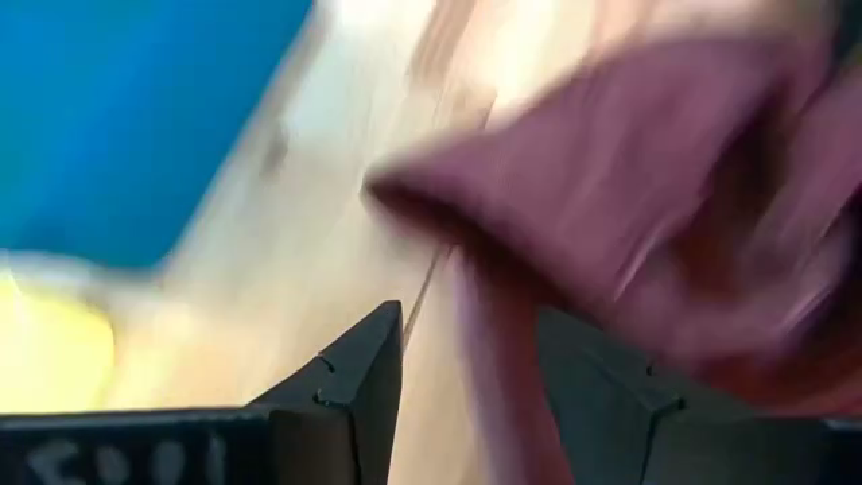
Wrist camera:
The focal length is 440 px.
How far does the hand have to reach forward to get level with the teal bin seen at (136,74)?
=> 13.6 cm.
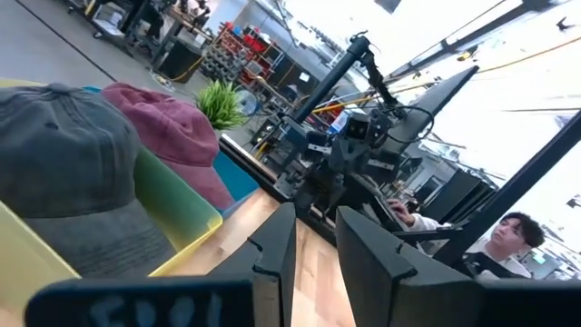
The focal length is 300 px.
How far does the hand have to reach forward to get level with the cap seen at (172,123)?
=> 26.7 cm.
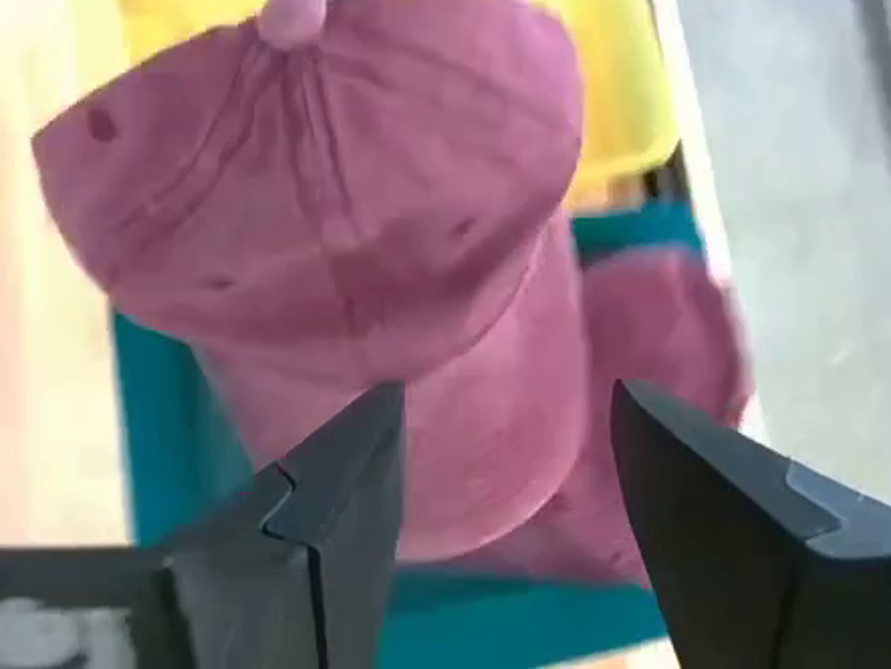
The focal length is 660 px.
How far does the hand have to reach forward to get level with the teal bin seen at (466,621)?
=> 13.5 cm.
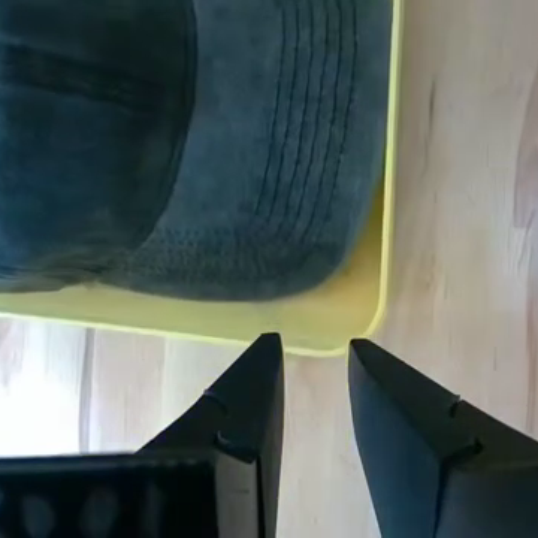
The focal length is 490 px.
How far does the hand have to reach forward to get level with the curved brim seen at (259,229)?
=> 9.3 cm.
